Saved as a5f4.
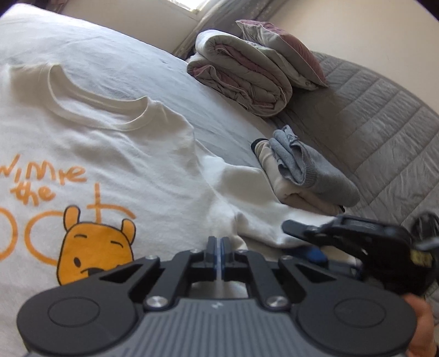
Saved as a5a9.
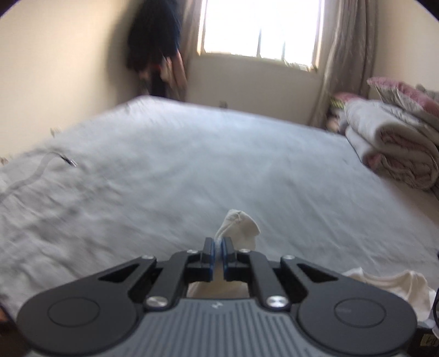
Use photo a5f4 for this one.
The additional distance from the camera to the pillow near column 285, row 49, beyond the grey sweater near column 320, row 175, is 44.5 cm.
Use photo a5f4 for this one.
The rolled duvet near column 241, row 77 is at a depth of 80.3 cm.
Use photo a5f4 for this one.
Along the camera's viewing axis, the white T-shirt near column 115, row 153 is 15.9 cm out.
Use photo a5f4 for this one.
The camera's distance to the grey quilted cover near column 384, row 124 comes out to 60.7 cm.
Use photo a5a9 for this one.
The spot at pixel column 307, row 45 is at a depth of 171.7 cm.
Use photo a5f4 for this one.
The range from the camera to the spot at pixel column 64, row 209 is 9.8 cm.
